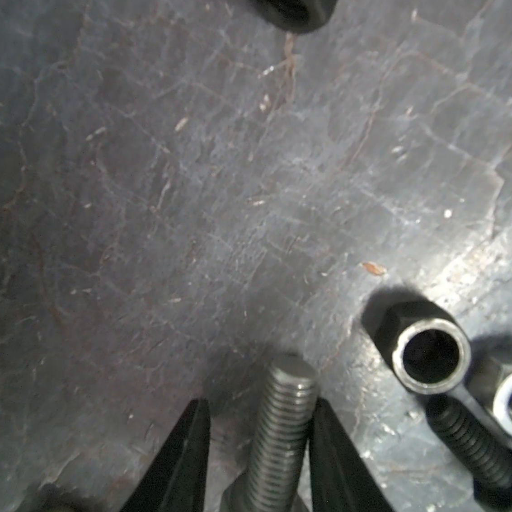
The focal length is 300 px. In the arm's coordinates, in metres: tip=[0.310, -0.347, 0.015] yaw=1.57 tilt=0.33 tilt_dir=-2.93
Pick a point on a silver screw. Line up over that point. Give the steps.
Silver screw: at (278, 435)
Spot straight below the gripper: (253, 420)
Gap right in the picture ≈ 0.007 m
Gap up in the picture ≈ 0.005 m (as if seen from straight overhead; perspective puts the point's pixel below the landing spot)
Picture right, in the arm's axes = (cos(yaw), sin(yaw)) = (cos(1.57), sin(1.57)) = (0.001, 1.000)
Picture up, in the arm's axes = (-sin(yaw), cos(yaw)) = (-1.000, 0.001)
Move = gap right × picture right + gap up × picture up = 0.007 × (0.001, 1.000) + 0.005 × (-1.000, 0.001) = (-0.005, 0.007) m
New position = tip + move = (0.310, -0.347) + (-0.005, 0.007) = (0.305, -0.340) m
Distance to move = √((-0.005)² + 0.007²) = 0.009 m
Lined up to begin with (within 0.02 m)? 0.009 < 0.02, so yes
